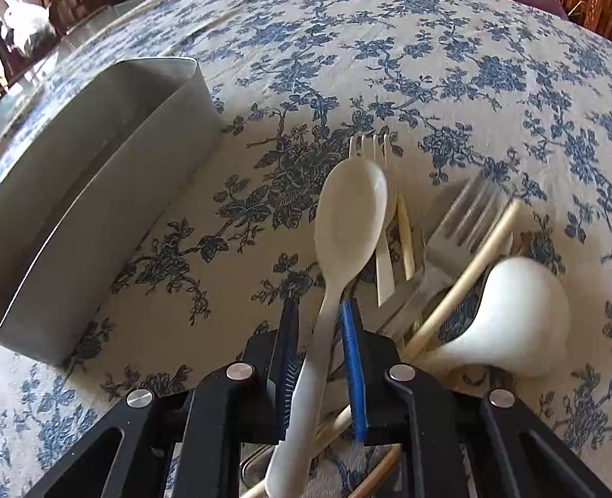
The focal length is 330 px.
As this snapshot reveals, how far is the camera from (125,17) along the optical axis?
1.548ft

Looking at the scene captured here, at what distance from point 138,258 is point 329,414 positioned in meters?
0.13

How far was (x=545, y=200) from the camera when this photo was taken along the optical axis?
0.15 m

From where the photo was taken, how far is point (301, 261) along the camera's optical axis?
156 mm

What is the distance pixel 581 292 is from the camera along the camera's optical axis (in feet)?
0.40

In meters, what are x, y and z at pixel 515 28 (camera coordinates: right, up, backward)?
(0.245, 0.257, -0.258)

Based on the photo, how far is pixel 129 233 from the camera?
16.4cm

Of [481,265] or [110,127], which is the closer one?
[481,265]

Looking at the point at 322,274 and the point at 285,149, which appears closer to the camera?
the point at 322,274

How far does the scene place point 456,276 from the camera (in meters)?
0.14

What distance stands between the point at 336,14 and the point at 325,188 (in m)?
0.27

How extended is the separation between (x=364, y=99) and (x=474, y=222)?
121 mm

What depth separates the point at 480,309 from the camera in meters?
0.11

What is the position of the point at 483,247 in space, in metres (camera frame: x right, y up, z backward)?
(0.081, 0.000, -0.132)

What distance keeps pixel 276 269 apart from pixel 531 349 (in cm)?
11.8

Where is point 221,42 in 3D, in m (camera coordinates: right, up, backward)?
(-0.095, 0.223, -0.295)

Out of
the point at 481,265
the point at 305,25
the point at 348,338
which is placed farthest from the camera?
the point at 305,25

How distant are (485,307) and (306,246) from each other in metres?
0.09

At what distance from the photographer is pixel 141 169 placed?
0.510 feet

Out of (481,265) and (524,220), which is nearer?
(481,265)

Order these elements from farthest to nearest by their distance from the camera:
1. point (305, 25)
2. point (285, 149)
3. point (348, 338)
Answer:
point (305, 25) → point (285, 149) → point (348, 338)

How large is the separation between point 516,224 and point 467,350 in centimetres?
8.5

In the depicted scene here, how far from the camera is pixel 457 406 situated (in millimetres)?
70
